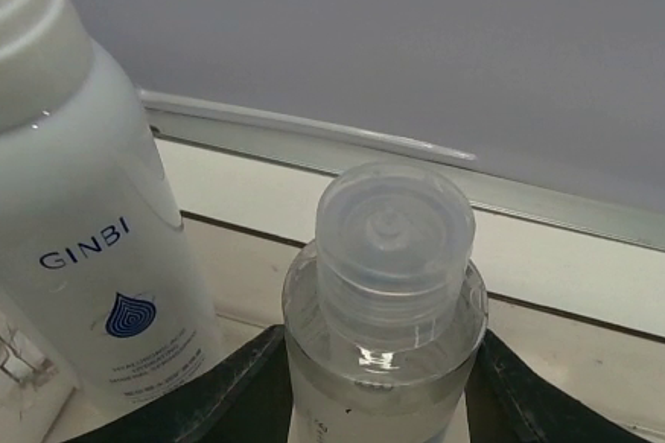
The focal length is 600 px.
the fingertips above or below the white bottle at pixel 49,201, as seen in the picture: below
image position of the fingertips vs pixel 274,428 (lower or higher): higher
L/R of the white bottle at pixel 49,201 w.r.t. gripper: left
